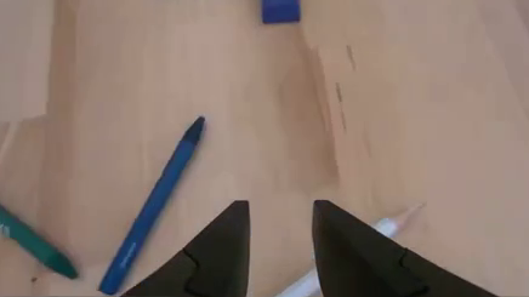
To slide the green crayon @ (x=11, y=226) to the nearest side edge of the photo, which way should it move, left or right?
left

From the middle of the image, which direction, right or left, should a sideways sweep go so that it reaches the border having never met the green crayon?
right

